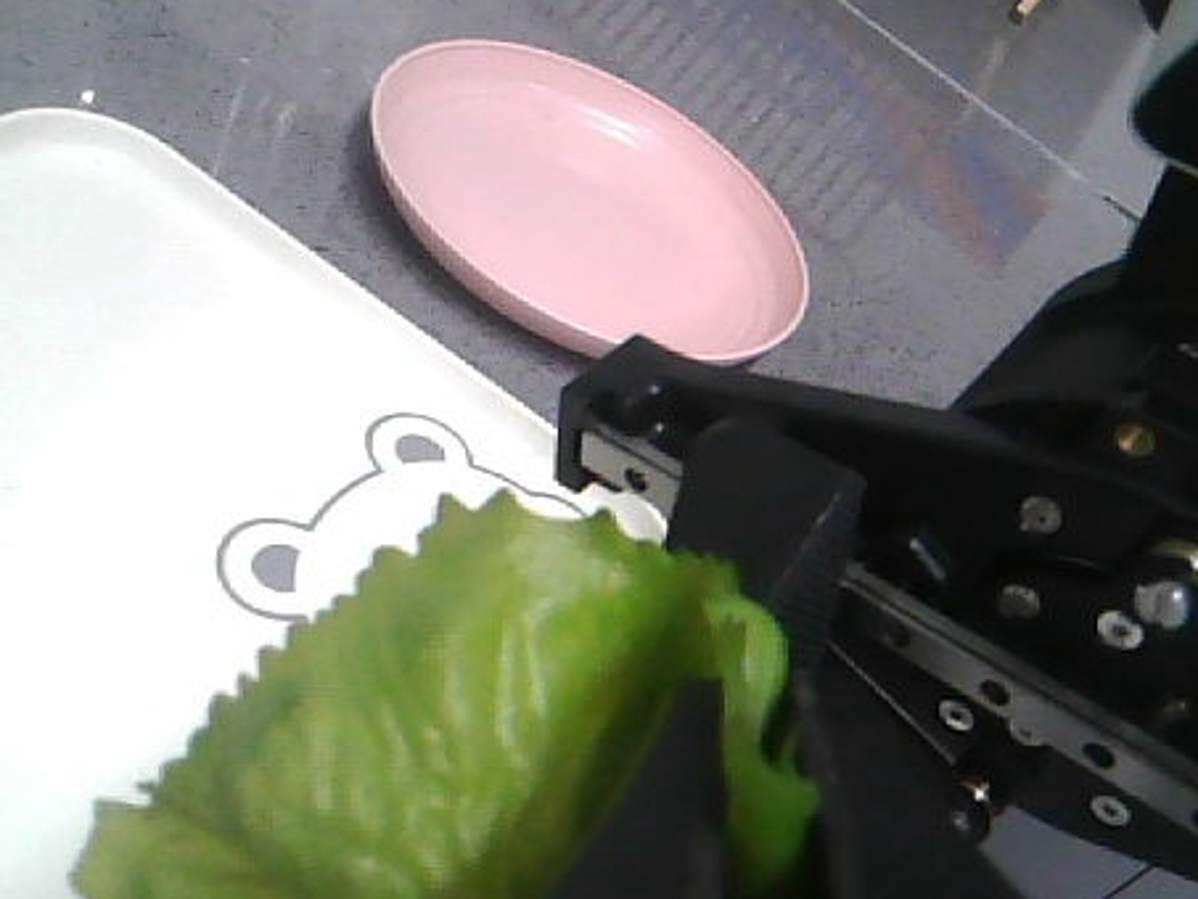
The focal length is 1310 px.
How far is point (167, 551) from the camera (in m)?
0.361
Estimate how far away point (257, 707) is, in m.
0.111
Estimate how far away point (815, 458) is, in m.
0.159
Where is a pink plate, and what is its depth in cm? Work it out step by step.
Pixel: (561, 189)
Edges: (374, 104), (800, 317)
Size in pixels = √((800 − 374)² + (317 − 104)²) = 476 px
Physical size ≈ 19.2 cm
Depth = focal length × physical size / size in pixels = 1310 × 19.2 / 476 = 52.8 cm
